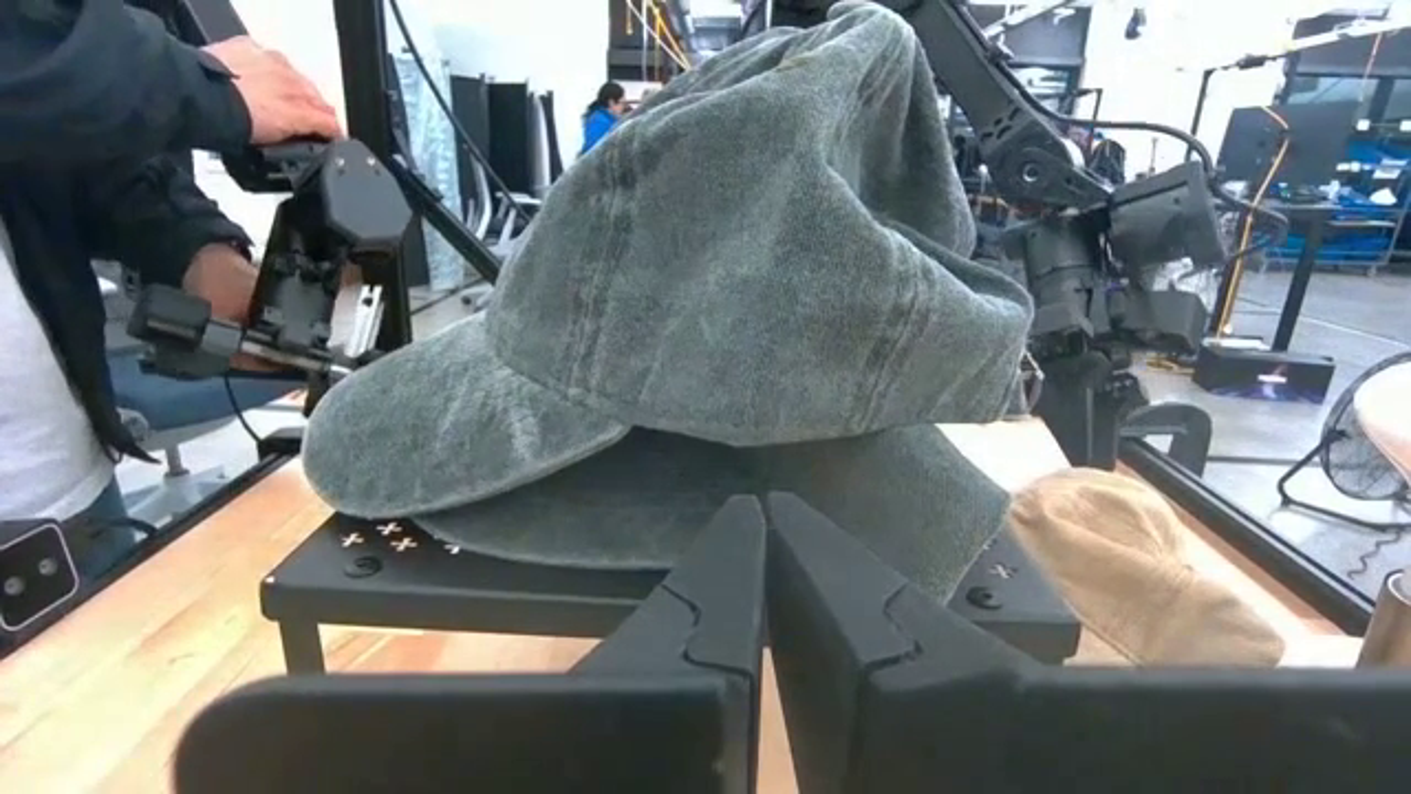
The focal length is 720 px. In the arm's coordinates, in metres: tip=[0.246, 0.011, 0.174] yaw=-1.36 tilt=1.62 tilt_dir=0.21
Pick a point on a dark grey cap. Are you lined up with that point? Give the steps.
Dark grey cap: pixel (728, 287)
Where the gripper would land, going straight down: below the image
Gap right in the image ≈ -0.005 m
Gap up in the image ≈ 0.061 m
Image right, in the arm's axes = (cos(yaw), sin(yaw)) = (cos(-1.36), sin(-1.36)) = (0.209, -0.978)
Image up, in the arm's axes = (-sin(yaw), cos(yaw)) = (0.978, 0.209)
Move = gap right · image right + gap up · image up = -0.005 · (0.209, -0.978) + 0.061 · (0.978, 0.209) = (0.059, 0.018) m
Target = tip + move = (0.246, 0.011) + (0.059, 0.018) = (0.305, 0.029) m
Length of the move = √(0.059² + 0.018²) = 0.062 m
Lined up (within 0.02 m)? 0.062 ≥ 0.02, so no
